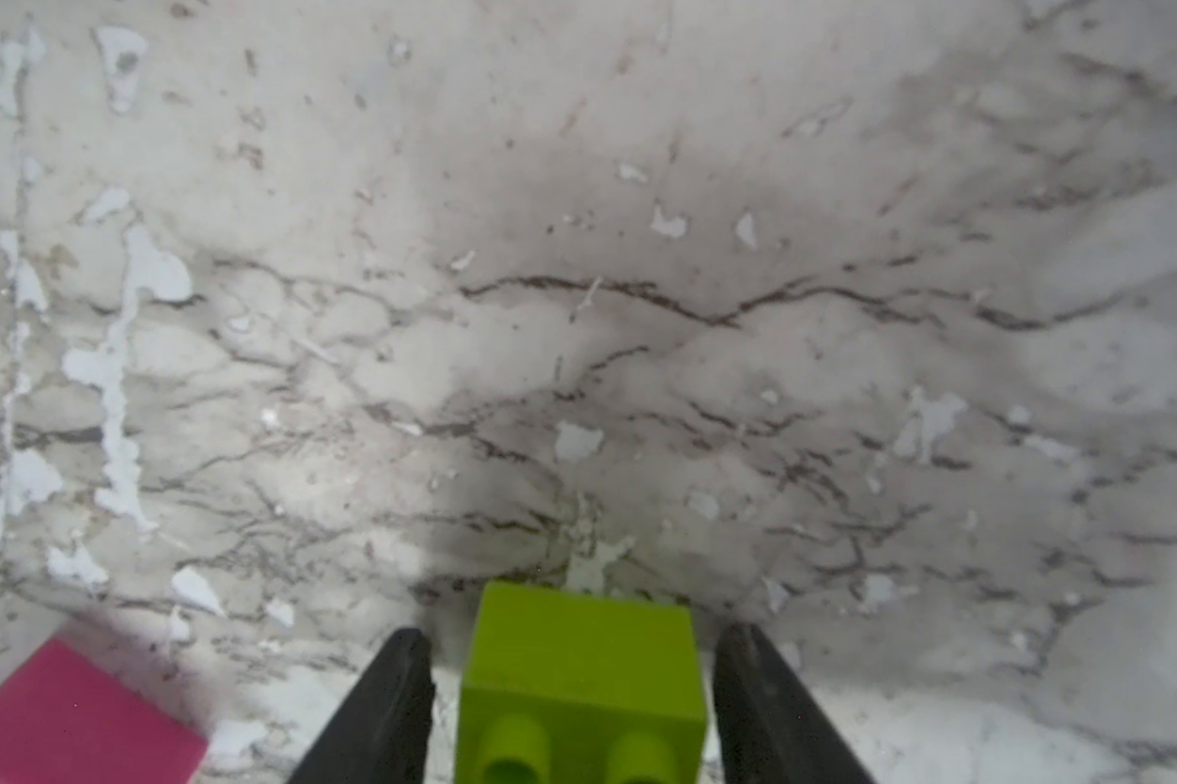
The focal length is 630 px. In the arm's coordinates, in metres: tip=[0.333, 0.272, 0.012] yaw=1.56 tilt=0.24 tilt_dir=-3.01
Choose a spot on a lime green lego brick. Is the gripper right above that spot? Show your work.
Lime green lego brick: at (582, 691)
Going straight down, the gripper lands at: (562, 671)
Gap right in the picture ≈ 0.003 m
Gap up in the picture ≈ 0.014 m (as if seen from straight overhead; perspective puts the point's pixel below the landing spot)
Picture right, in the arm's axes = (cos(yaw), sin(yaw)) = (cos(1.56), sin(1.56)) = (0.011, 1.000)
Picture up, in the arm's axes = (-sin(yaw), cos(yaw)) = (-1.000, 0.011)
Move = gap right × picture right + gap up × picture up = 0.003 × (0.011, 1.000) + 0.014 × (-1.000, 0.011) = (-0.014, 0.003) m
Goal = tip + move = (0.333, 0.272) + (-0.014, 0.003) = (0.319, 0.275) m
Length of the move = √((-0.014)² + 0.003²) = 0.014 m
Lined up (within 0.02 m)? 0.014 < 0.02, so yes
